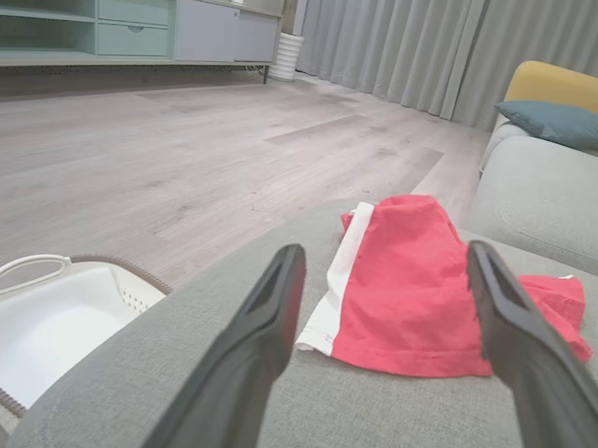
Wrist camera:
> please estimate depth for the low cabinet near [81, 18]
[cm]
approximately 189.7 cm
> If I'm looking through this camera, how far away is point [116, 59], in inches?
approximately 81.6 in
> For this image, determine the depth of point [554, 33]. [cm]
approximately 303.6 cm
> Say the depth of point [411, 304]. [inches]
approximately 11.9 in
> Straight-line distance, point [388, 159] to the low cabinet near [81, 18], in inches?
approximately 57.9 in
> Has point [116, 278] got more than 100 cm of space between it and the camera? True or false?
false
